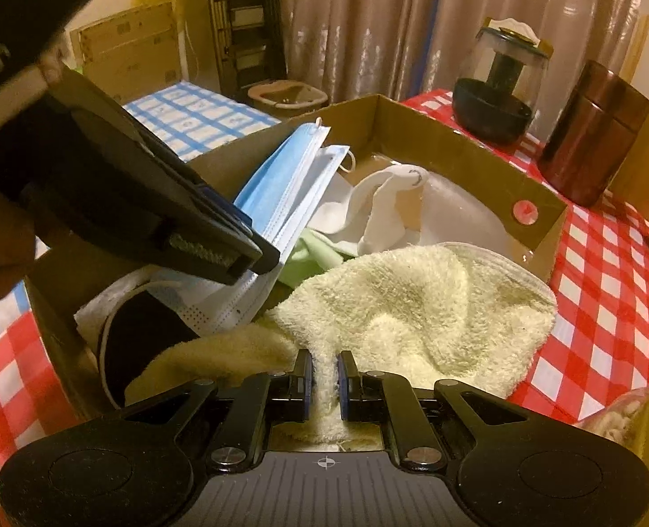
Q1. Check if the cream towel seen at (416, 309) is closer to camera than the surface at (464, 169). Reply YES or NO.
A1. YES

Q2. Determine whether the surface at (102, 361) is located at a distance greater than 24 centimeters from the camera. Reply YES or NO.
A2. NO

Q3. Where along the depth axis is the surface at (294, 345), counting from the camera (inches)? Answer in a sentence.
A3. The surface at (294, 345) is at a depth of 5.4 inches.

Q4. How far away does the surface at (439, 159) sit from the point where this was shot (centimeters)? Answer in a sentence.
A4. Seen from the camera, the surface at (439, 159) lies at a depth of 29.8 centimeters.

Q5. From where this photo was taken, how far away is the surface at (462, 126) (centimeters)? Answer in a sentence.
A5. The surface at (462, 126) lies at roughly 42.9 centimeters from the camera.

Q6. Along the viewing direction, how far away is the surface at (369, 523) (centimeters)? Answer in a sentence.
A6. The camera is separated from the surface at (369, 523) by 3.9 centimeters.

